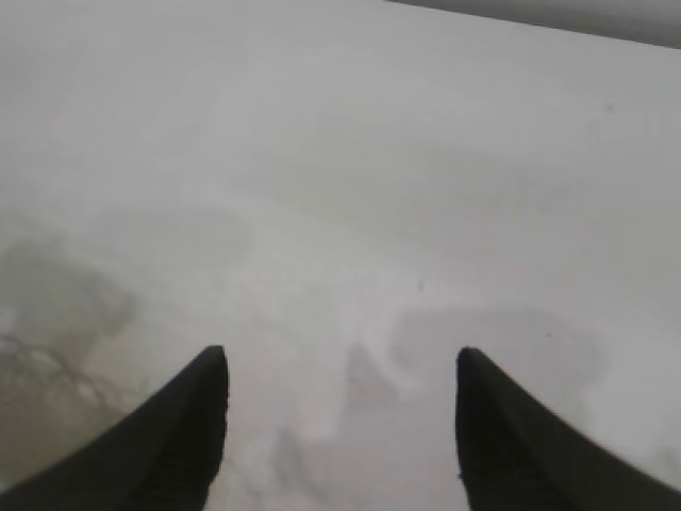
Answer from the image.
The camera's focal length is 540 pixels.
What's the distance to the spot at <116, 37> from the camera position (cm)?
38.8 cm
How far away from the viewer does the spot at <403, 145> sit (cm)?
32.0 cm
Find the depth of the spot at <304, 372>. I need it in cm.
28.9 cm
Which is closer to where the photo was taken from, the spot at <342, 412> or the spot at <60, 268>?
the spot at <342, 412>
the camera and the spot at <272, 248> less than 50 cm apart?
yes
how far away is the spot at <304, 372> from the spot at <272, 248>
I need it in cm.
7.6 cm
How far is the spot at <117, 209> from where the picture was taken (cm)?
35.1 cm
